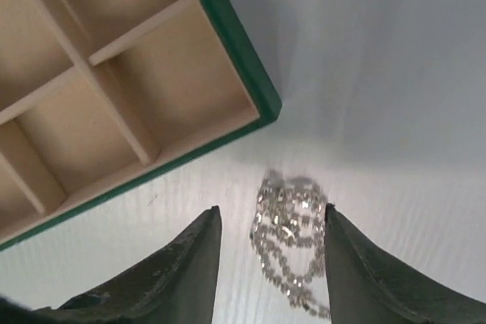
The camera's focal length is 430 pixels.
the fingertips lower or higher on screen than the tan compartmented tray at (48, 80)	Lower.
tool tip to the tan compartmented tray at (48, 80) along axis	0.043 m.
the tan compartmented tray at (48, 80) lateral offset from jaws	Left: 0.083 m.
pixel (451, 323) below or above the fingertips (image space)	Below.
